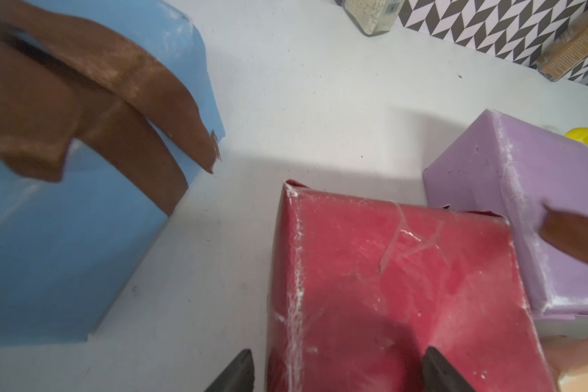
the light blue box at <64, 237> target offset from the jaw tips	left: 8.6 cm, up: 4.7 cm, forward: 0.5 cm
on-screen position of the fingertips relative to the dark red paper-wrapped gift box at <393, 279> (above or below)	below
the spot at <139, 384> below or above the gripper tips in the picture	below
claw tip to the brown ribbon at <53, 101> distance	11.7 cm
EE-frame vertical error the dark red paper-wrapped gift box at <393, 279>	up: 2.4 cm
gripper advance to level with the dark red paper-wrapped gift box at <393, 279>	1.1 cm
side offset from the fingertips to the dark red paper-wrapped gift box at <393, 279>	right: 3.0 cm
